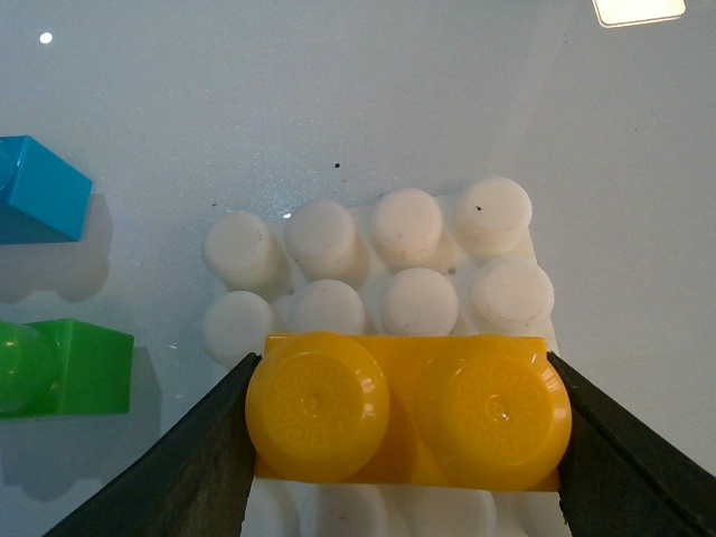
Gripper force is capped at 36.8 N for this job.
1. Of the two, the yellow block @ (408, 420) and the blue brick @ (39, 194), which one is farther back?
blue brick
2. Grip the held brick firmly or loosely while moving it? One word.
Firmly
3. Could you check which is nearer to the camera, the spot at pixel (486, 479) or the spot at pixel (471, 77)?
spot at pixel (486, 479)
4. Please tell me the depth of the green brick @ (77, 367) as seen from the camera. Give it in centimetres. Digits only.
14.6
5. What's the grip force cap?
36.8 N
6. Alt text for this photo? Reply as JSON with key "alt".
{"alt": "A gripper holds a yellow toy brick above a white studded brick, with blue and green bricks at the left on a grey surface."}
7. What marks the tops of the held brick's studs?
Faint raised lettering
